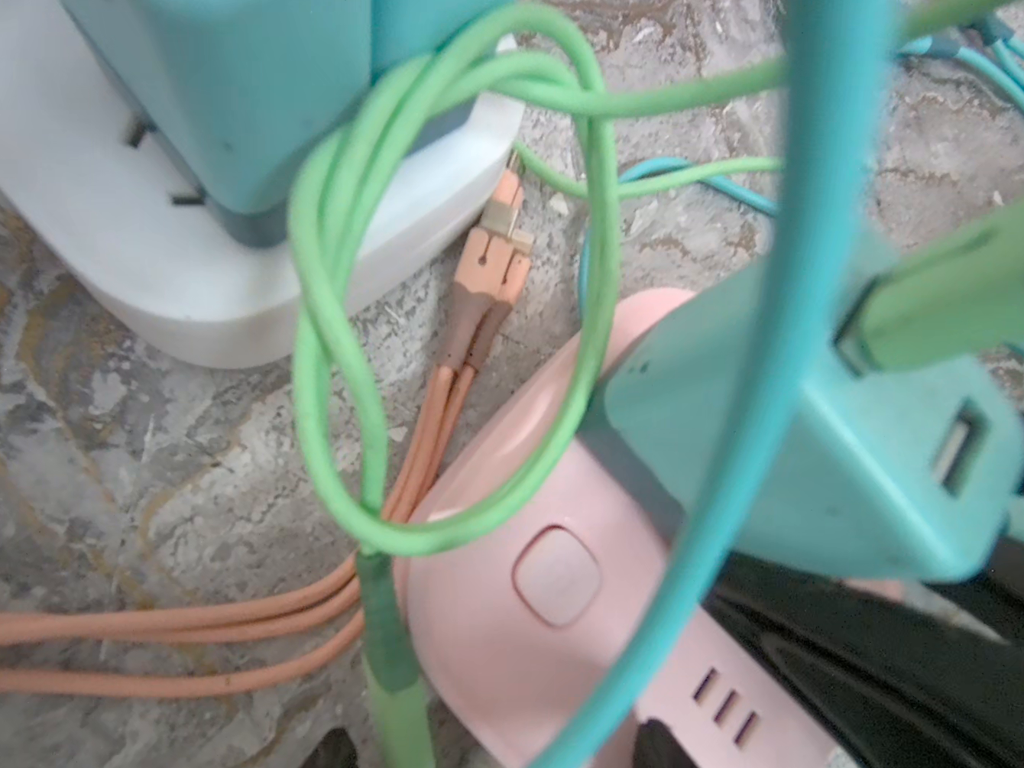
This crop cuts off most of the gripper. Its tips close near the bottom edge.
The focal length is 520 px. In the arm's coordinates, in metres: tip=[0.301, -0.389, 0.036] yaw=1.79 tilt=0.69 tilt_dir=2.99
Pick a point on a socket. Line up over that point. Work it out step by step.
Socket: pixel (528, 638)
Where the gripper would land: (489, 754)
Offset right in the picture: about 0.005 m
Offset up in the picture: about 0.019 m
Picture right, in the arm's axes = (cos(yaw), sin(yaw)) = (cos(1.79), sin(1.79)) = (-0.217, 0.976)
Picture up, in the arm's axes = (-sin(yaw), cos(yaw)) = (-0.976, -0.217)
Move = offset right * picture right + offset up * picture up = 0.005 * (-0.217, 0.976) + 0.019 * (-0.976, -0.217) = (-0.020, 0.001) m
Target = tip + move = (0.301, -0.389) + (-0.020, 0.001) = (0.281, -0.388) m
Length of the move = sqrt((-0.020)^2 + 0.001^2) = 0.02002 m
Already lined up (within 0.02 m)? 0.02002 >= 0.02, so no
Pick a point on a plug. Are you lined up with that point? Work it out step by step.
Plug: pixel (805, 432)
Where the gripper would land: (489, 754)
Offset right in the picture: about 0.022 m
Offset up in the picture: about 0.046 m
Picture right, in the arm's axes = (cos(yaw), sin(yaw)) = (cos(1.79), sin(1.79)) = (-0.217, 0.976)
Picture up, in the arm's axes = (-sin(yaw), cos(yaw)) = (-0.976, -0.217)
Move = offset right * picture right + offset up * picture up = 0.022 * (-0.217, 0.976) + 0.046 * (-0.976, -0.217) = (-0.050, 0.011) m
Target = tip + move = (0.301, -0.389) + (-0.050, 0.011) = (0.251, -0.378) m
Length of the move = sqrt((-0.050)^2 + 0.011^2) = 0.051 m
Lined up (within 0.02 m)? 0.051 >= 0.02, so no
